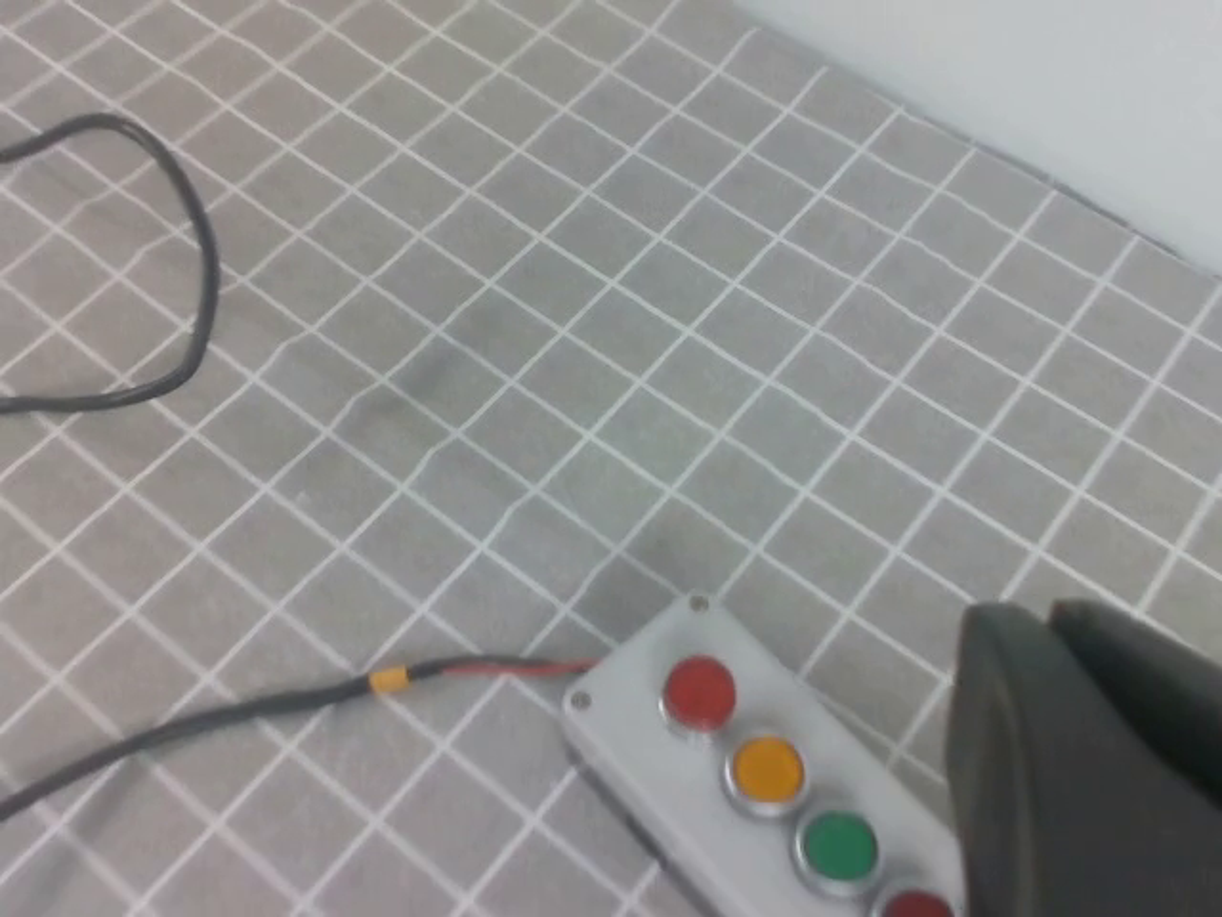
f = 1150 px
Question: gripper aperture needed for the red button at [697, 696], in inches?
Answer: 1.0 in wide.

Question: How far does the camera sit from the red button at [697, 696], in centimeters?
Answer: Roughly 40.7 cm from the viewpoint.

